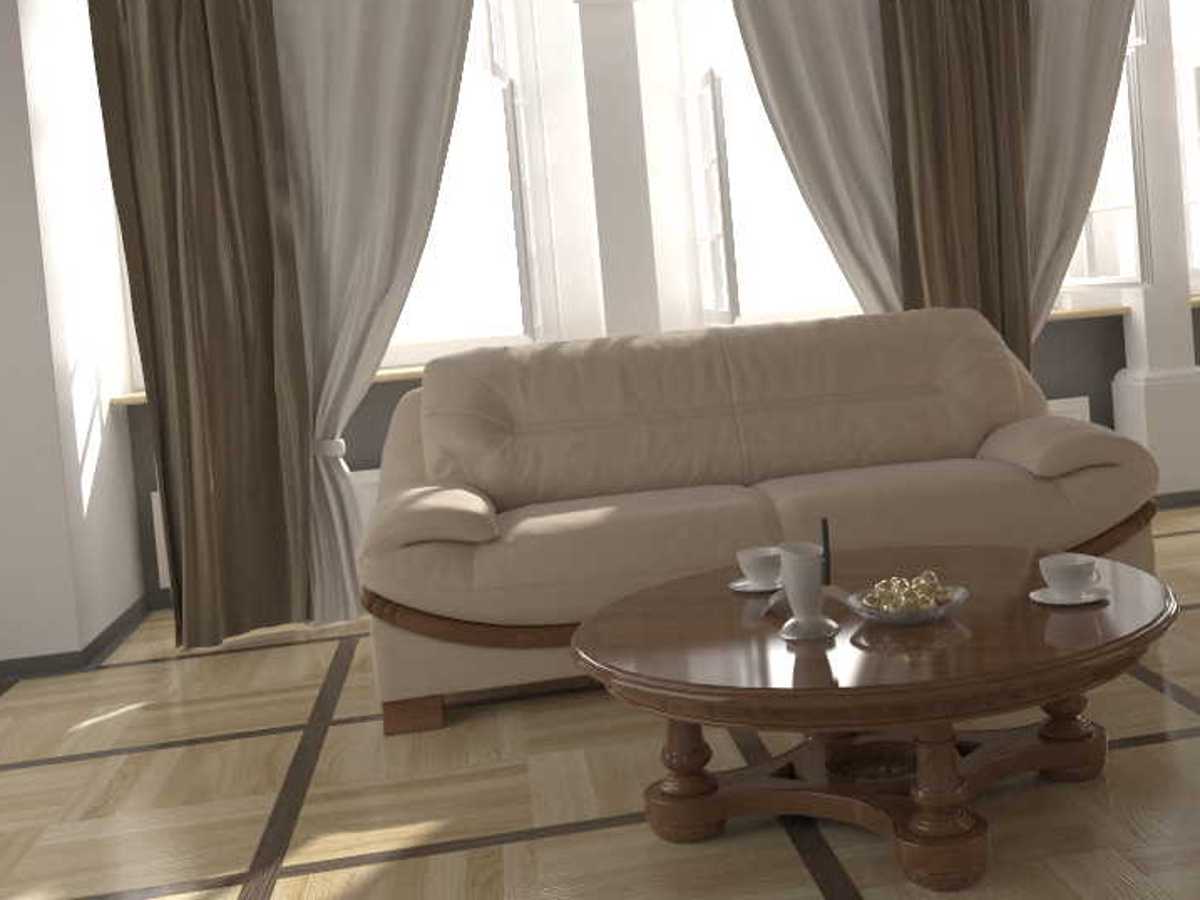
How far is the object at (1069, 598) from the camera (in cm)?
280.9
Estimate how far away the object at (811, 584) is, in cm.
272.1
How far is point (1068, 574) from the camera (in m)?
2.768
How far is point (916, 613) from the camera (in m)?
2.751
